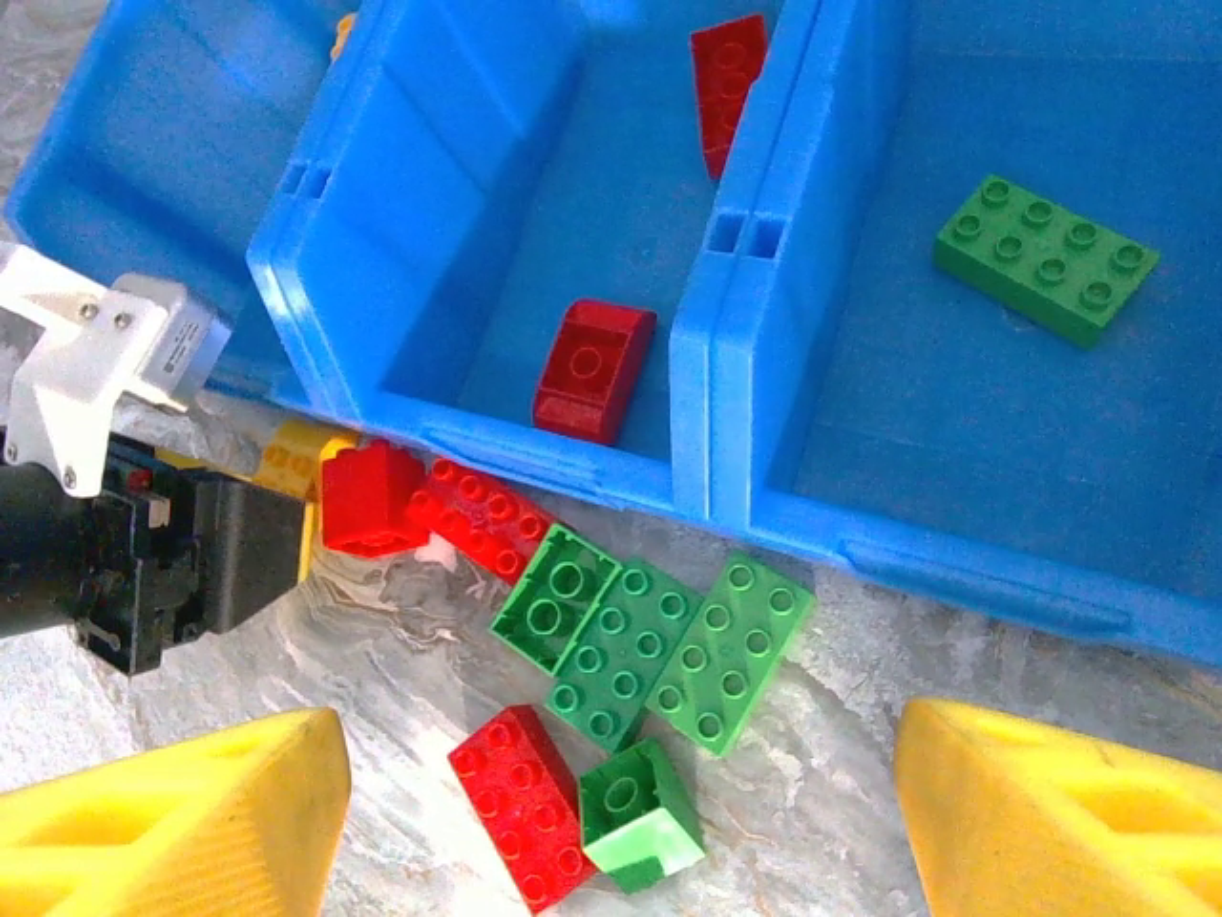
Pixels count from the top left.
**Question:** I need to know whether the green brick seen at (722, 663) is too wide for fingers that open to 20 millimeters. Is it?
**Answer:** yep

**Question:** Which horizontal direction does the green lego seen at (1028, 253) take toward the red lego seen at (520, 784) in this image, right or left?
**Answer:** left

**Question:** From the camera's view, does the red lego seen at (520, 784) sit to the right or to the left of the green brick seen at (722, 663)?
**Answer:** left

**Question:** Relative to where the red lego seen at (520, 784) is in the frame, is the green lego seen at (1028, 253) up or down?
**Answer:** up

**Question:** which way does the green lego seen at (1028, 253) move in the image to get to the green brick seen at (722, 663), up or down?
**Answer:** down

